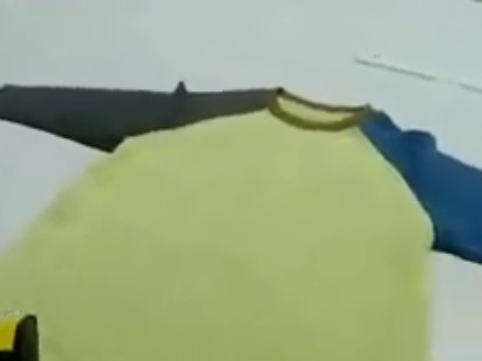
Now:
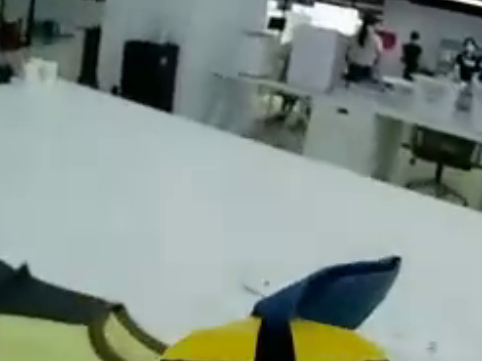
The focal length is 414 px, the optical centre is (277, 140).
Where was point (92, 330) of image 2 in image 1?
[273, 111]
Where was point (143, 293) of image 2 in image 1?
[288, 79]
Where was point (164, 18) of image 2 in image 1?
out of view
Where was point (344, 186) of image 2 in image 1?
out of view
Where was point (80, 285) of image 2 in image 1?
[235, 86]
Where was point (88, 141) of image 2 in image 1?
out of view
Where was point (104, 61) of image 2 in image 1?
out of view
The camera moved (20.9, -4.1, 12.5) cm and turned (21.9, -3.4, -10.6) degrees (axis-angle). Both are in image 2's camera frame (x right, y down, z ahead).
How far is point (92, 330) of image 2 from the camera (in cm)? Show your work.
Same point in image 1: (273, 111)
Lens distortion: too large to triangulate
Estimated depth: about 37.4 cm
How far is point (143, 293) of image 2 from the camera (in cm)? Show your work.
Same point in image 1: (288, 79)
Lens distortion: too large to triangulate
Estimated depth: about 46.1 cm
